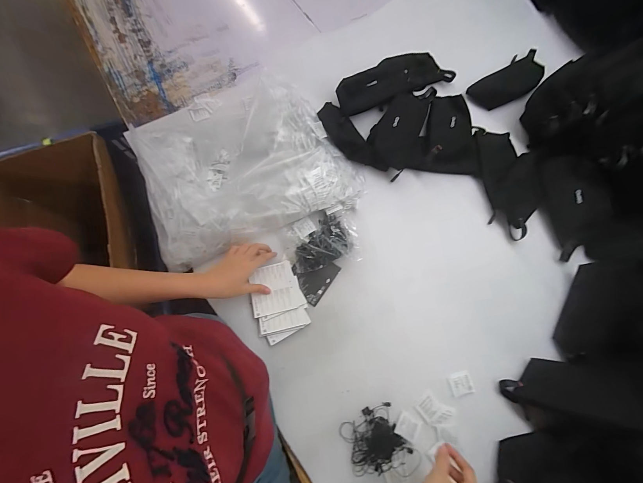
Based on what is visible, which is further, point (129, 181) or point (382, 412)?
point (129, 181)

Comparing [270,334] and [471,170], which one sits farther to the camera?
[471,170]

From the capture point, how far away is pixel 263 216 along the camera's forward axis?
23.22 inches

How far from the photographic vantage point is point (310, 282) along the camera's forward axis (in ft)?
1.988

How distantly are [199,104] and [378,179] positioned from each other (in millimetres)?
513

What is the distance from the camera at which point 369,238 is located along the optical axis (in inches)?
25.17

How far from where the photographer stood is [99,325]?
22.3cm

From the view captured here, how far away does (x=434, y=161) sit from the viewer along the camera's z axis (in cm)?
64.7

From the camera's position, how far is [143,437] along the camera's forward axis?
21.1cm

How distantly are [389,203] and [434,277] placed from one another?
0.634ft

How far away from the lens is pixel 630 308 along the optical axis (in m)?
0.511

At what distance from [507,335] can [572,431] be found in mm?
164

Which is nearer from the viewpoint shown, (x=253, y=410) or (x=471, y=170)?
(x=253, y=410)

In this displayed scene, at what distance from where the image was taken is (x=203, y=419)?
0.922 feet

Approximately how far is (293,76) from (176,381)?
93.8cm

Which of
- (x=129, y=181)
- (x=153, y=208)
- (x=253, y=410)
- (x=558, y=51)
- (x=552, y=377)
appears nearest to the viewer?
(x=253, y=410)

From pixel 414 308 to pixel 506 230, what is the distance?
26.9 centimetres

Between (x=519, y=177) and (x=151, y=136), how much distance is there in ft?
2.773

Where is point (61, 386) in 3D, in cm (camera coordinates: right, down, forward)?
(-17.0, 9.5, 18.7)

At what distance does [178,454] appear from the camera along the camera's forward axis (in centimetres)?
23.2

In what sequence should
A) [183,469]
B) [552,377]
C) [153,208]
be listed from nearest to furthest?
[183,469], [552,377], [153,208]

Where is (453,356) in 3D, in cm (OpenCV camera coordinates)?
(25.8, 22.5, 55.8)

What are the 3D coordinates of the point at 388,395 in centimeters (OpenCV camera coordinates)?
(12.6, 28.8, 53.6)
